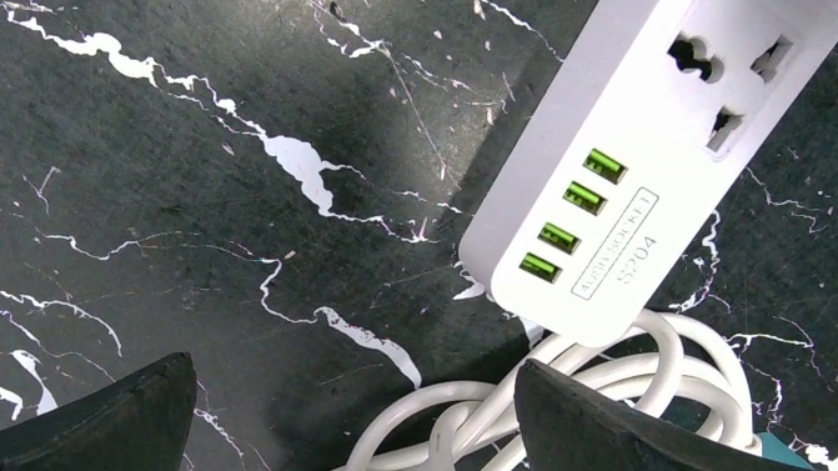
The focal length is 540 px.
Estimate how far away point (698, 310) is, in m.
0.199
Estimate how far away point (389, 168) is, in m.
0.164
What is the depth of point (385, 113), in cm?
15.8
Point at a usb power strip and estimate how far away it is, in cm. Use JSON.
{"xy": [686, 73], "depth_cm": 13.3}
